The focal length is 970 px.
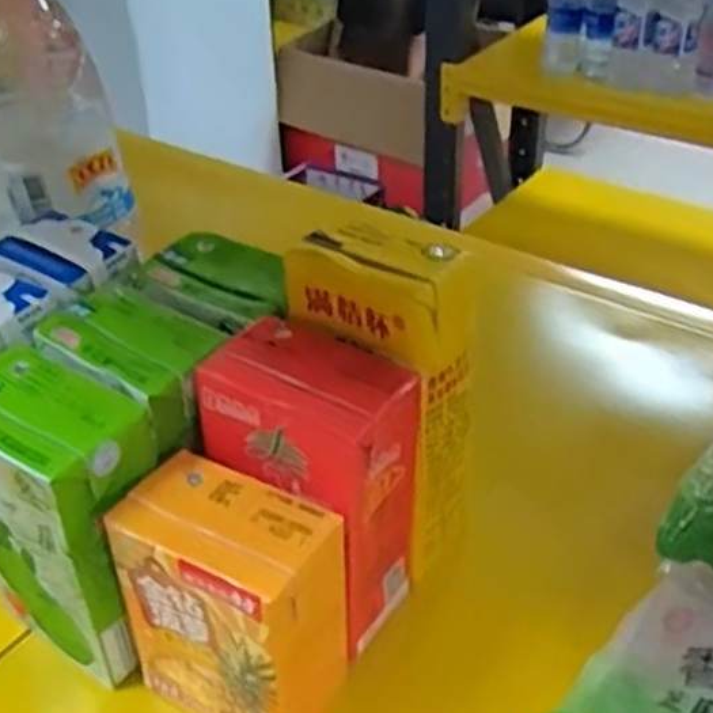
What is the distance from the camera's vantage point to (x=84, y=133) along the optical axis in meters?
0.484

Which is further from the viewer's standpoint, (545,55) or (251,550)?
(545,55)

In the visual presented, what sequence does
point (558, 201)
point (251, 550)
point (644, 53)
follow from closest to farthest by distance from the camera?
1. point (251, 550)
2. point (644, 53)
3. point (558, 201)

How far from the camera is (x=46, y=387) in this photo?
0.321 meters

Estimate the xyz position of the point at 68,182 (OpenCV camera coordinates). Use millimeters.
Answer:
(-145, -88, 483)

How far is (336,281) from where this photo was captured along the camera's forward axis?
0.331 meters

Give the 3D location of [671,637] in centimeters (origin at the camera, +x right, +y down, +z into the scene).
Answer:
(10.5, 9.4, 32.9)

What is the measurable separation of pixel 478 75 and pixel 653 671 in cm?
177.9

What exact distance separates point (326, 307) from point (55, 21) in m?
0.238

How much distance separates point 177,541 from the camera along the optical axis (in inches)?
11.55

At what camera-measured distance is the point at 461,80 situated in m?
1.971

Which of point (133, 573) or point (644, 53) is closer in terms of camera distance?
point (133, 573)

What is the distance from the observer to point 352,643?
339 mm

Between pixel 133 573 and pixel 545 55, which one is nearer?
pixel 133 573

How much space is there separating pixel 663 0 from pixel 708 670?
1.590 m

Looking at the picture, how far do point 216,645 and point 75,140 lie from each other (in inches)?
11.26

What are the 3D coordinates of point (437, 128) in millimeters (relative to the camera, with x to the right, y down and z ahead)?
(167, -471, 2026)

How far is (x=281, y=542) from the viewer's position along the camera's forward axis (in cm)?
28.8

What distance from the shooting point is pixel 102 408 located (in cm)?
31.0

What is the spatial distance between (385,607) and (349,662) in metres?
0.024

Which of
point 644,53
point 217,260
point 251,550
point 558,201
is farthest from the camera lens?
point 558,201

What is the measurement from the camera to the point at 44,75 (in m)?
0.472

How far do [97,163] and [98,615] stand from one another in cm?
24.8
